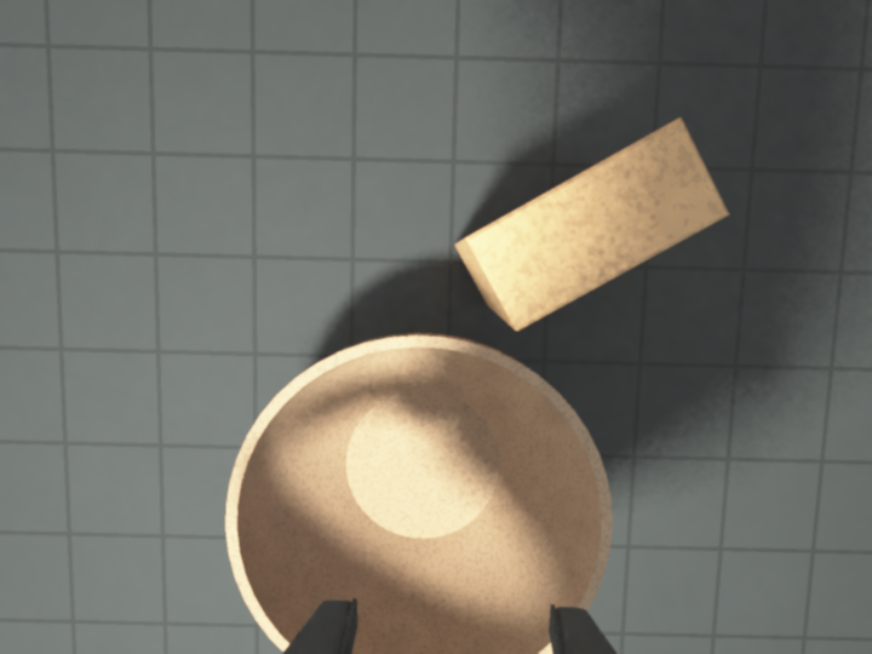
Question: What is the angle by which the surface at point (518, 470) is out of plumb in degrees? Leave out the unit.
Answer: 42

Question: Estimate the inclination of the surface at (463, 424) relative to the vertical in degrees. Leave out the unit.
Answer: 90

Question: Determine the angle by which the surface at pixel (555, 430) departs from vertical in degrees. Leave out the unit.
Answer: 20

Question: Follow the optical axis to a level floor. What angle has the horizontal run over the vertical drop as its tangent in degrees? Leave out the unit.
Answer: 6

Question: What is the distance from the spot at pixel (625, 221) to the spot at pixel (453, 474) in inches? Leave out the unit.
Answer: 4

